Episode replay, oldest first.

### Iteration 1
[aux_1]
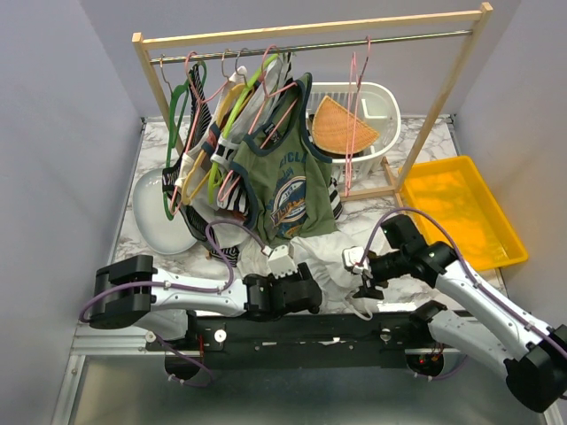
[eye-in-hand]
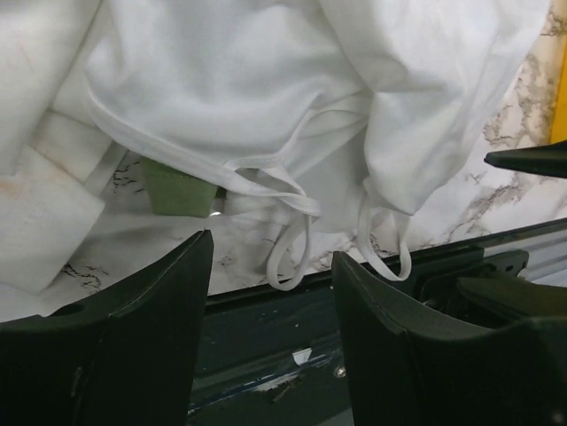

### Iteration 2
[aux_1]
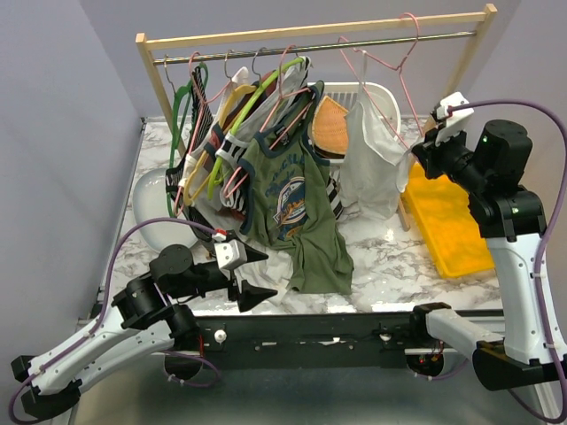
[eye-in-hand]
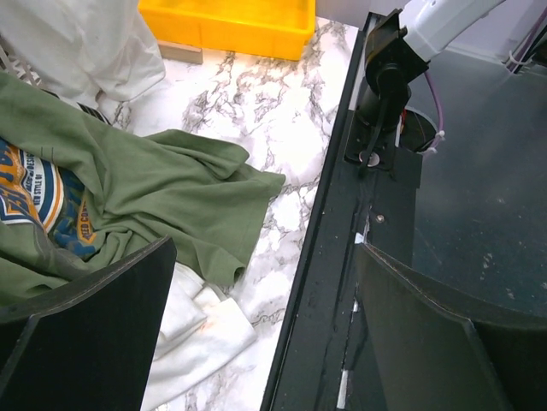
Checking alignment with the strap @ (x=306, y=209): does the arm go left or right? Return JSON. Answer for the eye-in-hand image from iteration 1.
{"answer": "right"}
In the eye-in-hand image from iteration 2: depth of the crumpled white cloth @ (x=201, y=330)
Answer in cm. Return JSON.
{"answer_cm": 32.8}
